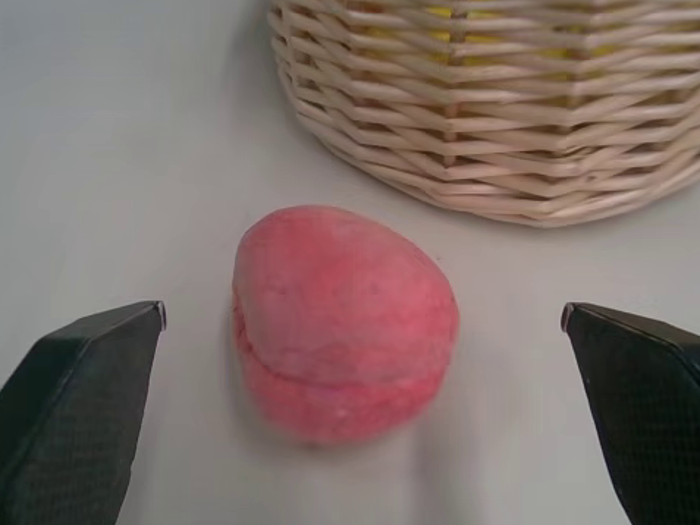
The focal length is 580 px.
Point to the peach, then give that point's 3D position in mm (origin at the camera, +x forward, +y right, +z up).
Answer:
[344,323], at (131, -1, -14)

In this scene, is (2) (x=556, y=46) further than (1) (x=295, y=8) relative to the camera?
No

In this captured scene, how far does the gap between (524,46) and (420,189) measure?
6.8 cm

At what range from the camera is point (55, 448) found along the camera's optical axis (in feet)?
0.200

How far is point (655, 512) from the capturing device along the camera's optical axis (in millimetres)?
75

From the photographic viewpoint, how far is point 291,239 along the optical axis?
0.140 m

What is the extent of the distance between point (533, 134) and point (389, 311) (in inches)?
3.35

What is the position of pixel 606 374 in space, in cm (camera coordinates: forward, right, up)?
(8.9, 3.9, -1.7)

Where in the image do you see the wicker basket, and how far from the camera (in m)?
(523, 65), 0.167 m

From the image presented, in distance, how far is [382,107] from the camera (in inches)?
7.93

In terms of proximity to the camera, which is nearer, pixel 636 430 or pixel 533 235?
pixel 636 430

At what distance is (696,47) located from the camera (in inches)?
6.40

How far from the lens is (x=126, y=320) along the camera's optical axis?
85 mm

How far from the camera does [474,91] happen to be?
0.176 meters

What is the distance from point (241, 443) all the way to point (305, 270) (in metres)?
0.060

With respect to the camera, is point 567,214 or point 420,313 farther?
point 567,214

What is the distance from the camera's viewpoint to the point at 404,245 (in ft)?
0.488

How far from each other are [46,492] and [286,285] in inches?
3.07

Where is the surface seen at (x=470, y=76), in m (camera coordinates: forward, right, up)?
(0.171, 0.035, 0.054)
